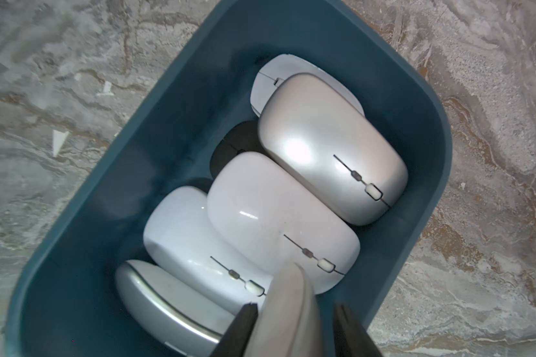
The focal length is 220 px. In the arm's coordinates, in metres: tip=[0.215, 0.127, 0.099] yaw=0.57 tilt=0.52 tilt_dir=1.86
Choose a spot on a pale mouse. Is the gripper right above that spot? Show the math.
Pale mouse: at (288, 335)
Spot straight below the gripper: (298, 314)
Gap right in the image ≈ -0.006 m
Gap up in the image ≈ 0.002 m
Image right, in the arm's axes = (cos(yaw), sin(yaw)) = (cos(0.57), sin(0.57)) = (0.842, 0.540)
Image up, in the arm's axes = (-sin(yaw), cos(yaw)) = (-0.540, 0.842)
Move = gap right × image right + gap up × image up = -0.006 × (0.842, 0.540) + 0.002 × (-0.540, 0.842) = (-0.006, -0.002) m
Goal = tip + move = (0.215, 0.127) + (-0.006, -0.002) = (0.209, 0.125) m
Distance to move = √((-0.006)² + (-0.002)²) = 0.006 m
Lined up (within 0.02 m)? 0.006 < 0.02, so yes
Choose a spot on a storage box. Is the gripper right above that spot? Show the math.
Storage box: at (433, 141)
Spot straight below the gripper: (298, 314)
Gap right in the image ≈ 0.097 m
Gap up in the image ≈ 0.084 m
Image right, in the arm's axes = (cos(yaw), sin(yaw)) = (cos(0.57), sin(0.57)) = (0.842, 0.540)
Image up, in the arm's axes = (-sin(yaw), cos(yaw)) = (-0.540, 0.842)
Move = gap right × image right + gap up × image up = 0.097 × (0.842, 0.540) + 0.084 × (-0.540, 0.842) = (0.036, 0.123) m
Goal = tip + move = (0.215, 0.127) + (0.036, 0.123) = (0.251, 0.250) m
Distance to move = √(0.036² + 0.123²) = 0.128 m
Lined up (within 0.02 m)? 0.128 ≥ 0.02, so no
